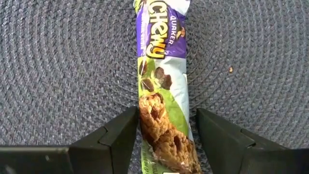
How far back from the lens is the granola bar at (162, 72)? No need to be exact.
96 millimetres
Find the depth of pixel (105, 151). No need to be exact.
52 millimetres
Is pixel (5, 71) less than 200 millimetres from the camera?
Yep
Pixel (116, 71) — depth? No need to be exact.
110 millimetres
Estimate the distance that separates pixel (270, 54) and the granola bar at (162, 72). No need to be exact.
86 millimetres
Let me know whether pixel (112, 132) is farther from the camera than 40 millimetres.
Yep
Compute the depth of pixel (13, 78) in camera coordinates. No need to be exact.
107 millimetres
